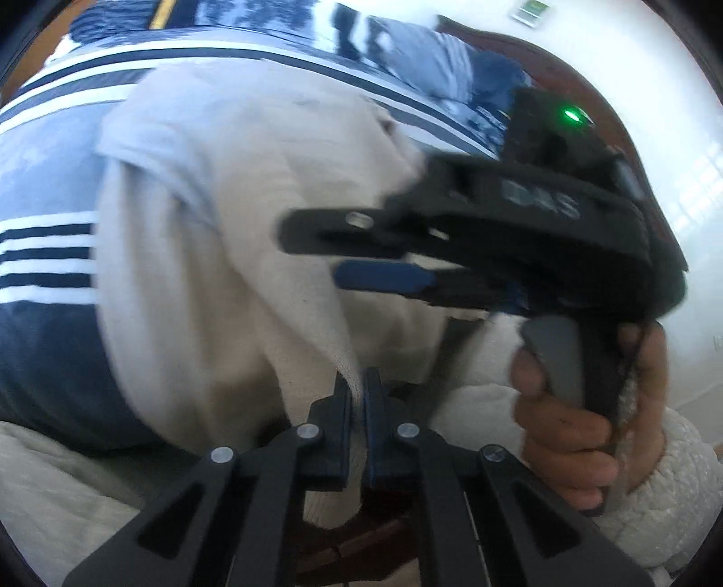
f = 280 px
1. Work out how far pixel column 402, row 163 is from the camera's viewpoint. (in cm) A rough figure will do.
about 34 centimetres
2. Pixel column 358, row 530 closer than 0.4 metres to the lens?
yes
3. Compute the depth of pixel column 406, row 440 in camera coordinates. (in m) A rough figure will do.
about 0.07 metres
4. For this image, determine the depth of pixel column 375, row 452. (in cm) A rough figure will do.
about 7 centimetres
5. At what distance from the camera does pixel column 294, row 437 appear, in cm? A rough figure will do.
about 7 centimetres
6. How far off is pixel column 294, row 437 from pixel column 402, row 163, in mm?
about 365 millimetres
